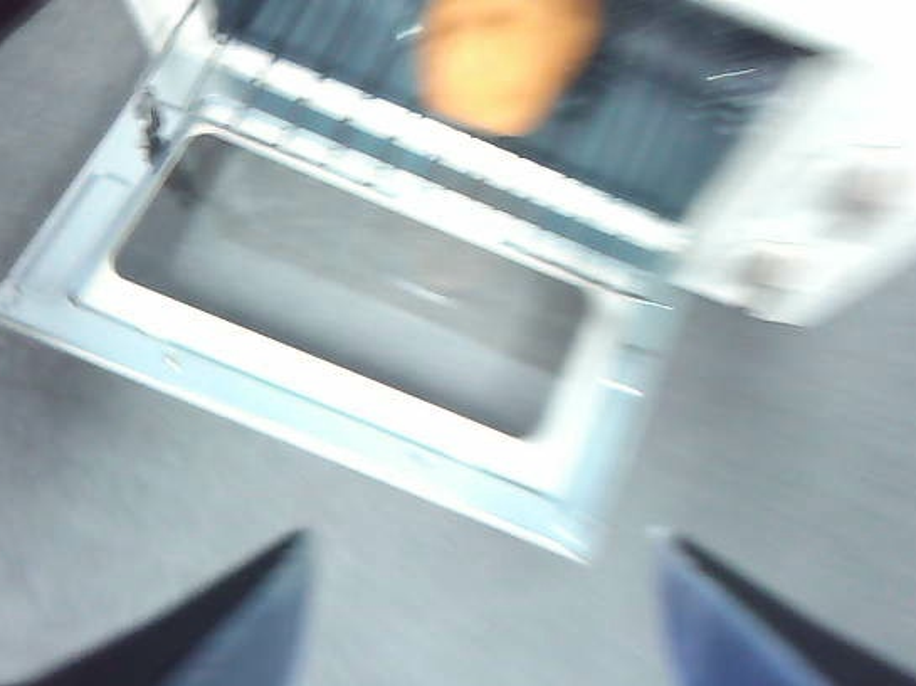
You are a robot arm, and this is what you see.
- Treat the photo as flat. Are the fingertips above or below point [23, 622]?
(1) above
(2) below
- 1
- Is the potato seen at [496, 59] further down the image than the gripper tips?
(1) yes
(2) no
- 2
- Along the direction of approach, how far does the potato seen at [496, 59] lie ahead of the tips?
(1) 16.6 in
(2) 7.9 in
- 2
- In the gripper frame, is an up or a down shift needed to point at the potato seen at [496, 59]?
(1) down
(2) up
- 2
